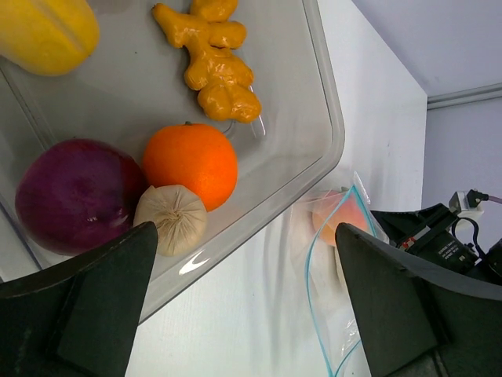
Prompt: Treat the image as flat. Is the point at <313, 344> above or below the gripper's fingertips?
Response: Below.

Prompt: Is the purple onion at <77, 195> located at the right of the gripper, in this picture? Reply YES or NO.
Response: NO.

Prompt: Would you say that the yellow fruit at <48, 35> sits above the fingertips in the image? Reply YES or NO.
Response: YES.

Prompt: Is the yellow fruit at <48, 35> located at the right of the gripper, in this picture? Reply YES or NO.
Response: NO.

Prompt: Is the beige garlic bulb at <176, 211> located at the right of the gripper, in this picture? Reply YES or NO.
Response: NO.

